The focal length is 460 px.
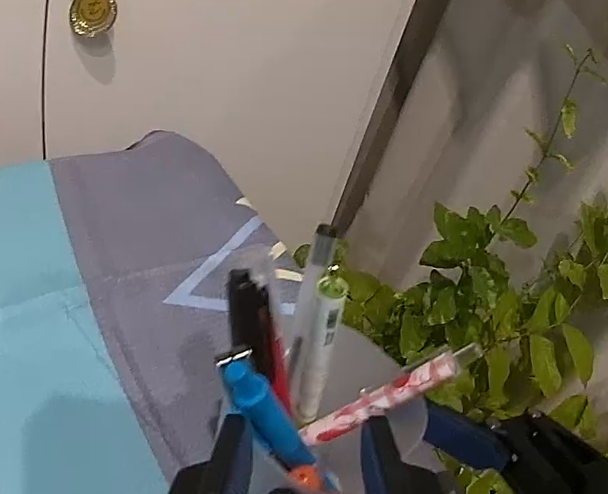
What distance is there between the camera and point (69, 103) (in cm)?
52.6

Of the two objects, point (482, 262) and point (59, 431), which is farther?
point (482, 262)

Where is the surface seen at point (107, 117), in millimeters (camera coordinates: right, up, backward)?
(-263, 182, -569)

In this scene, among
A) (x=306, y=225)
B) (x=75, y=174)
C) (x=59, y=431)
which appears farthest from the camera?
(x=306, y=225)

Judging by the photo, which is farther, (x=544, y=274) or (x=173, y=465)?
(x=544, y=274)

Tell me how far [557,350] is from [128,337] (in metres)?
0.494

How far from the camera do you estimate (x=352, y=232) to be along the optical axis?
100.5cm

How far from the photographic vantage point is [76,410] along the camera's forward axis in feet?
0.708

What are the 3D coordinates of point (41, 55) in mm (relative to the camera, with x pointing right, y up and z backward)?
(-316, 246, -464)

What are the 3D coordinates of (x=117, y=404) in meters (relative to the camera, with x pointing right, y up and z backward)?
(-0.103, -0.083, -0.226)

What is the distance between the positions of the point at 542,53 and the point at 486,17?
0.145 meters

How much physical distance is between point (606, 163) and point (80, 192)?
0.612 meters

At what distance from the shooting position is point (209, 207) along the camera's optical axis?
386 millimetres

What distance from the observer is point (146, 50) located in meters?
0.536

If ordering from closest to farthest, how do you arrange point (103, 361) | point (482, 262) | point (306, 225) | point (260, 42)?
point (103, 361), point (482, 262), point (260, 42), point (306, 225)

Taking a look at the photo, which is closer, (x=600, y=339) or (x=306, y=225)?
(x=600, y=339)

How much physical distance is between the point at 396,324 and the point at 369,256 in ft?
1.622

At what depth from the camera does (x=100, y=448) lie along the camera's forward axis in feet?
0.669

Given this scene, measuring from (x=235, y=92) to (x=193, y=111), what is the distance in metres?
0.068

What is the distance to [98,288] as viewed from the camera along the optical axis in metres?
0.286

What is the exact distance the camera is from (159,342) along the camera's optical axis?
0.875 feet

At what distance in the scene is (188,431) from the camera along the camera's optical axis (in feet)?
0.745

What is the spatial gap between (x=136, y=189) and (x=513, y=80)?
0.546m
